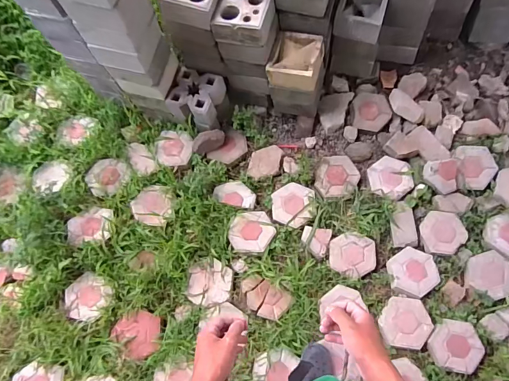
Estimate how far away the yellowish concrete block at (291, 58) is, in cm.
151.2
